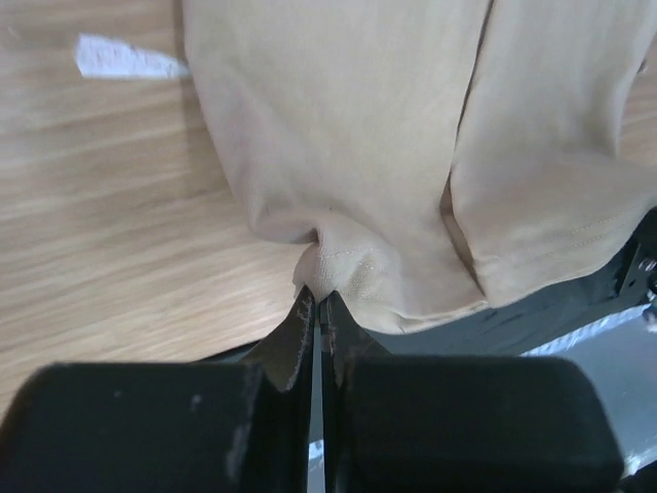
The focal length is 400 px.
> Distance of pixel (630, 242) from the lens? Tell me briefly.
About 294 millimeters.
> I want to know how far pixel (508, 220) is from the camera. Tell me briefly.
204 millimeters from the camera.
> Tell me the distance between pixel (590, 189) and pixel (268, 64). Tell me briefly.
They're about 173 millimeters apart.
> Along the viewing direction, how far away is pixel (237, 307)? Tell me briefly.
Approximately 202 millimeters.
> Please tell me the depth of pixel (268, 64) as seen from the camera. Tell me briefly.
Pixel (268, 64) sits about 149 millimeters away.
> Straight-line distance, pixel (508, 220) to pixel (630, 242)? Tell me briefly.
Straight line: 159 millimeters.
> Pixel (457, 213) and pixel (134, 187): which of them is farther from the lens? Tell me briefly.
Pixel (457, 213) is farther.
